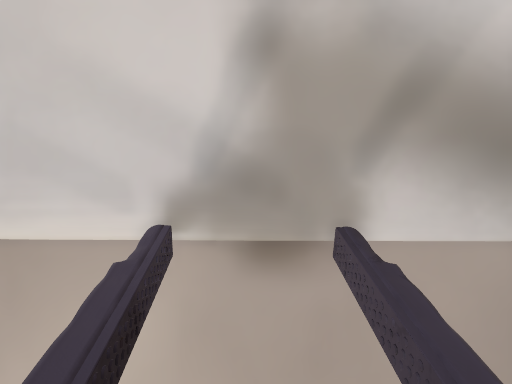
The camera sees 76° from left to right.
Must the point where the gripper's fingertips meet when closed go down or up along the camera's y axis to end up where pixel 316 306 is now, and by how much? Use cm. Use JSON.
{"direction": "down", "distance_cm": 5.5}

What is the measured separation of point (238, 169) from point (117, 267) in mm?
92

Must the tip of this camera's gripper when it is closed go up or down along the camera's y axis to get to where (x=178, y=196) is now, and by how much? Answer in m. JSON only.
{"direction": "up", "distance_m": 0.022}

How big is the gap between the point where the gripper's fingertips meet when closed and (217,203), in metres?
0.04

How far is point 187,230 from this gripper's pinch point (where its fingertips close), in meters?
0.05

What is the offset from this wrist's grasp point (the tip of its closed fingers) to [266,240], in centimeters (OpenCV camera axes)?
(0.7, 0.5, 3.6)

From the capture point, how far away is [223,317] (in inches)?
9.02

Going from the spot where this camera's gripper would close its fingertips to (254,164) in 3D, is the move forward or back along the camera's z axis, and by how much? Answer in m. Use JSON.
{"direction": "forward", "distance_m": 0.026}

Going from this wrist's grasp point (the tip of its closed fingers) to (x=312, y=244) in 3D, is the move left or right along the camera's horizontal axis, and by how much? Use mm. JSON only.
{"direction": "right", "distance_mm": 38}

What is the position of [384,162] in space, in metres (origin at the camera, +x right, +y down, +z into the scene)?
(0.077, -0.018, 0.197)

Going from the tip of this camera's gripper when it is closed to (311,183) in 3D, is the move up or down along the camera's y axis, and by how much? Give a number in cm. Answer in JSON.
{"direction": "up", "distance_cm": 3.0}

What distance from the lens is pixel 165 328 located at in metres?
0.23

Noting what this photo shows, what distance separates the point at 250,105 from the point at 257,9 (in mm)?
49

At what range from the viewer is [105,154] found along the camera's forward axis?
0.18 meters

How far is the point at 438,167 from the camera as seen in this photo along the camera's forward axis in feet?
0.65

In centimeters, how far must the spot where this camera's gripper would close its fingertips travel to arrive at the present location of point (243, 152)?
5.4

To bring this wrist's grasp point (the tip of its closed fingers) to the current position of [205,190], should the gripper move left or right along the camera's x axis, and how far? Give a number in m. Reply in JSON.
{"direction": "left", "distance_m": 0.028}

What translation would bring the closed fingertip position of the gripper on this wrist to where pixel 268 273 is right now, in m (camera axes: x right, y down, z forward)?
(0.009, 0.030, 0.054)

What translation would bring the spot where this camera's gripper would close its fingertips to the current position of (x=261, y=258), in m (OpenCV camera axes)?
(0.005, 0.019, 0.050)

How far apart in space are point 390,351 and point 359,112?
0.13 m
